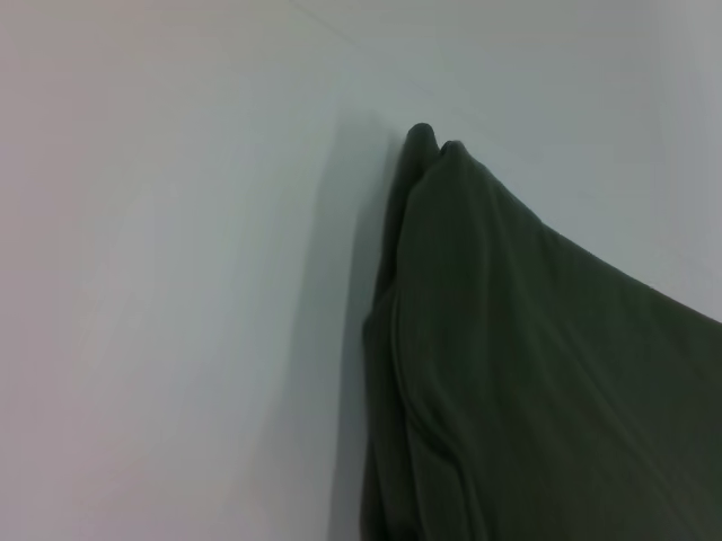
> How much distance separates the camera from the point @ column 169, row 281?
The camera sees the point @ column 169, row 281 at a depth of 20.5 cm.
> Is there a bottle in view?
No, there is no bottle in view.
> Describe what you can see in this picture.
A dark green piece of fabric with folded edges fills the lower right of the view. Behind it is a plain, pale surface with a faint pinkish tint toward the left. A soft shadow falls on the surface just left of the fabric.
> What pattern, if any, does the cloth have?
None, it is a plain solid color
